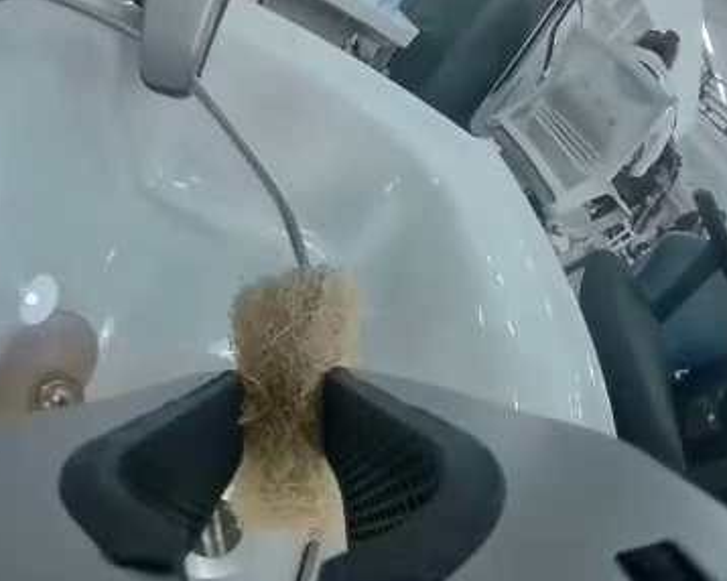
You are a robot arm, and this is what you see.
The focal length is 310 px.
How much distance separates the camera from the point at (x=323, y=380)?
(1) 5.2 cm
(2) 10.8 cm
(2) 10.8 cm
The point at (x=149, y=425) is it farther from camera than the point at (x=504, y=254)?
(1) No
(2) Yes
(1) No
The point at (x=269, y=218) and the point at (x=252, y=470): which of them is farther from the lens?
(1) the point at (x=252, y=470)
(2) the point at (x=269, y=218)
(2) the point at (x=269, y=218)
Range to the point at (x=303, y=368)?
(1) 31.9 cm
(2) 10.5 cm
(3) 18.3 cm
(2) 10.5 cm
